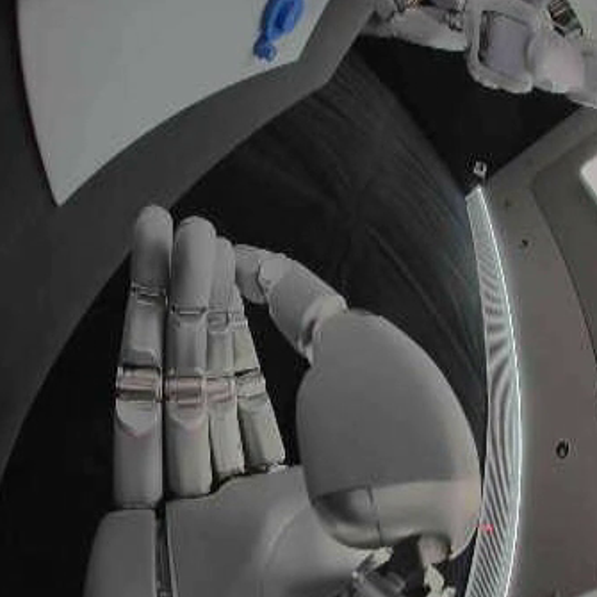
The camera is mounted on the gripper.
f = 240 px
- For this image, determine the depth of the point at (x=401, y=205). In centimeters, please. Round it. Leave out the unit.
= 142
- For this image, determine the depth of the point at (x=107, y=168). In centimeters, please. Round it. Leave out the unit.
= 15
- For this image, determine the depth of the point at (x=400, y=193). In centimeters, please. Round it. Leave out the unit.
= 147
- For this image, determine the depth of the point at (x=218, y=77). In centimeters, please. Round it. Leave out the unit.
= 21
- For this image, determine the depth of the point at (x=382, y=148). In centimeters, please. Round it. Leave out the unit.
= 158
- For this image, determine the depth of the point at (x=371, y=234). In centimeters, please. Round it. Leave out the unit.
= 111
